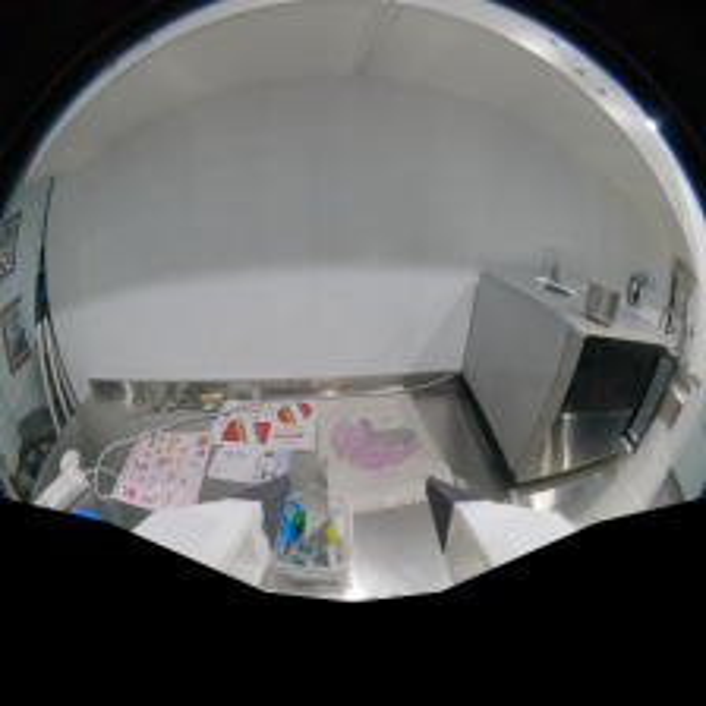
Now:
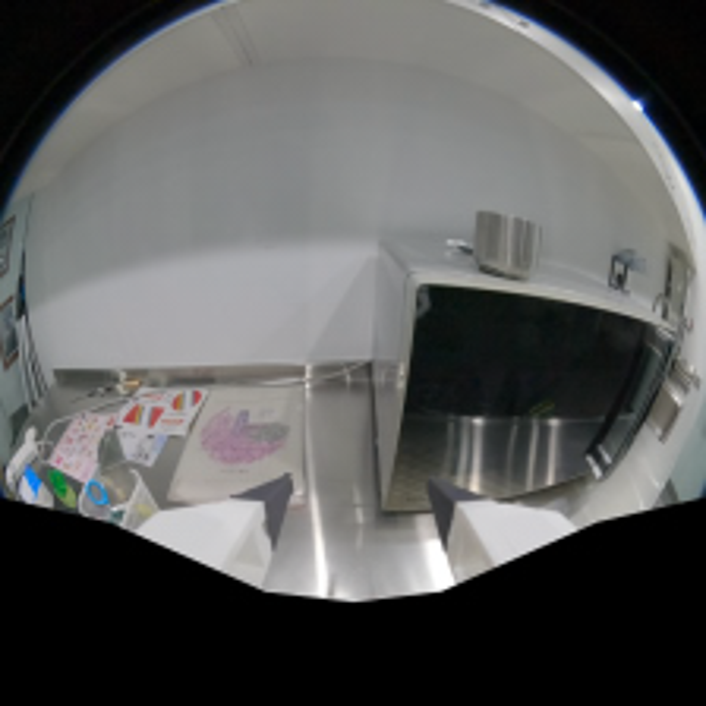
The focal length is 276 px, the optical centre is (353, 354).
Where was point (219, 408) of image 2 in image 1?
[336, 418]
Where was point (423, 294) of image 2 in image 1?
[583, 341]
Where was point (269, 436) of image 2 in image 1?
[401, 440]
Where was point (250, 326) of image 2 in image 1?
[361, 340]
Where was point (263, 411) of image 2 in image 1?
[382, 418]
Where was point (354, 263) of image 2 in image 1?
[457, 287]
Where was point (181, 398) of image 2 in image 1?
[286, 411]
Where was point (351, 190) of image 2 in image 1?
[459, 224]
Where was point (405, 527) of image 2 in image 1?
[527, 494]
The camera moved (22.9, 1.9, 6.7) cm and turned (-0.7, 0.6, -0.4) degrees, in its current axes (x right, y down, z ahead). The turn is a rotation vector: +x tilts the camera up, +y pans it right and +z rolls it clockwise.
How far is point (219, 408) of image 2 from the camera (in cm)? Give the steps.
Match in image 1: (336, 418)
Lens distortion: too large to triangulate
Depth ≈ 50.4 cm
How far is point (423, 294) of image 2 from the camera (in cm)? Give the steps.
Match in image 1: (583, 341)
Lens distortion: too large to triangulate
Depth ≈ 18.2 cm
